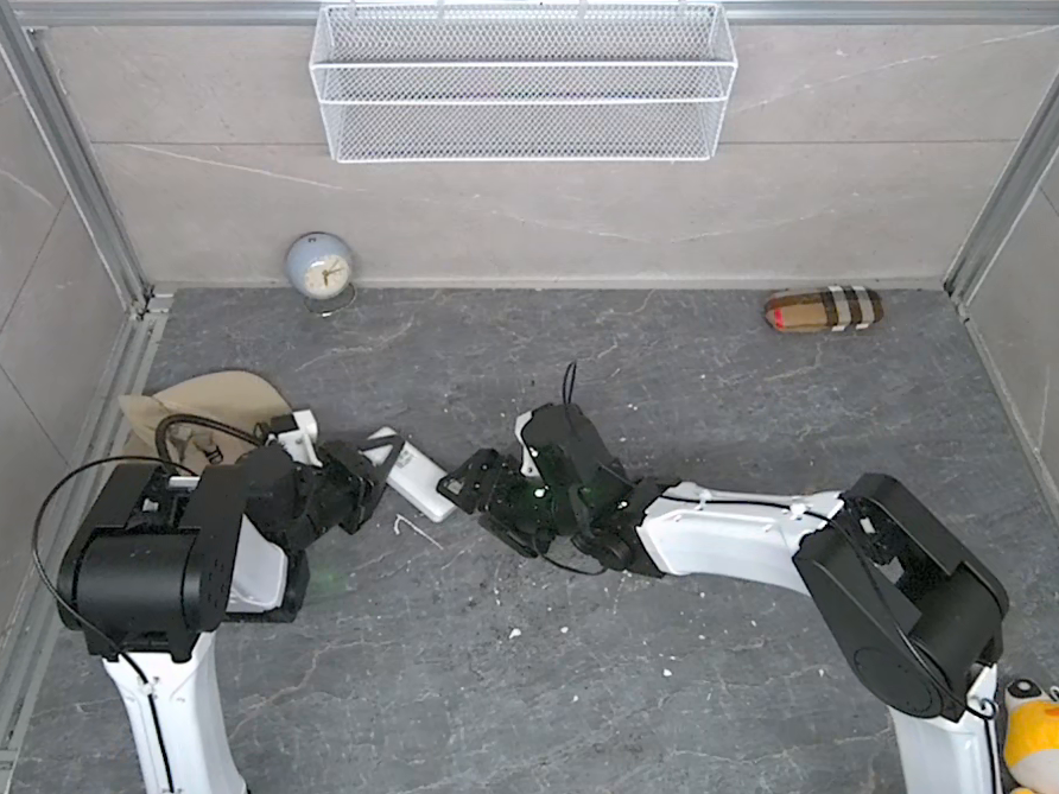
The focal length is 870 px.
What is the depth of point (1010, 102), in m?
1.045
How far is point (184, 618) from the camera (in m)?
0.545
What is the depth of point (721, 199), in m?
1.158
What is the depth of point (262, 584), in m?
0.742
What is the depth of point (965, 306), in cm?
127.1
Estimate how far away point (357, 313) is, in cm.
120.3
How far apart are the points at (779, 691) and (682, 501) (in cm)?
32.2
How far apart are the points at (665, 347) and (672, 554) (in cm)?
51.2
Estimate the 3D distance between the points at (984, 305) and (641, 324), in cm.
50.7
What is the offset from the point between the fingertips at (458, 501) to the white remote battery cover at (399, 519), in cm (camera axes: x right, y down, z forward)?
-7.2, 3.0, 5.7
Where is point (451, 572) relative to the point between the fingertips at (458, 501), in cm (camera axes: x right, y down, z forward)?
-0.9, 8.1, 1.6
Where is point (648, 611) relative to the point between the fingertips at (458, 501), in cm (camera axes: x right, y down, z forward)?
20.4, 11.7, -0.9
